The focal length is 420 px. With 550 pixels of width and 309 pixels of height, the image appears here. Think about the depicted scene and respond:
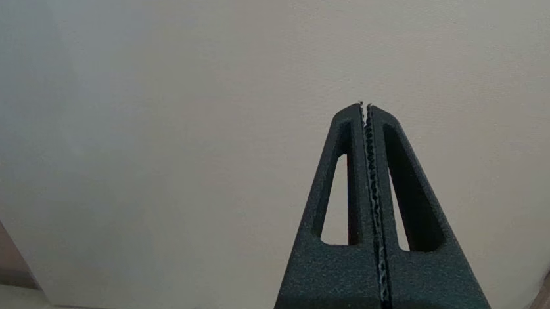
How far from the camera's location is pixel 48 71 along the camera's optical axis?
50.3cm

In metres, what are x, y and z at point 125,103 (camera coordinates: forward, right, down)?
(0.515, -0.173, -0.061)

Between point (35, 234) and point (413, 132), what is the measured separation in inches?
24.14

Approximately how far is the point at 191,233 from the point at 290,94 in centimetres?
29.7

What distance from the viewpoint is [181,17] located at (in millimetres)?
434

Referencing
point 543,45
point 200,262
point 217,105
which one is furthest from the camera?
point 200,262

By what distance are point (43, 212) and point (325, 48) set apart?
0.510m

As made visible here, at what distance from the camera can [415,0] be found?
0.383 metres

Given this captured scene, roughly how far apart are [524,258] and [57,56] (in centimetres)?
66.2

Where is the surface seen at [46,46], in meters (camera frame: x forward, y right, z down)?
(0.483, -0.244, -0.117)

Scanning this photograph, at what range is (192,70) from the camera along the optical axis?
1.554ft

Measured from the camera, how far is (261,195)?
585 mm

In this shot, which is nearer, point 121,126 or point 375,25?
point 375,25

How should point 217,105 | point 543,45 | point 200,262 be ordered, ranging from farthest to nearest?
point 200,262 → point 217,105 → point 543,45

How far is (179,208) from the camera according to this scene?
0.626 m

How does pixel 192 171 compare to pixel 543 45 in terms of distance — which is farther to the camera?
pixel 192 171

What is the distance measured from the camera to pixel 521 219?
538mm

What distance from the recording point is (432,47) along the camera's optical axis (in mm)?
414

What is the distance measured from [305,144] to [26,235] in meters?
0.506

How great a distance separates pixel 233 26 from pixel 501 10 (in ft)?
0.861

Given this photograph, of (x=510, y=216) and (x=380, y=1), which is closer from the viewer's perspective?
(x=380, y=1)

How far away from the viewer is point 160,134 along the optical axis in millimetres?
540

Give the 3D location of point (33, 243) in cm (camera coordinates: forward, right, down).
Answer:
(74.8, -39.3, 14.6)
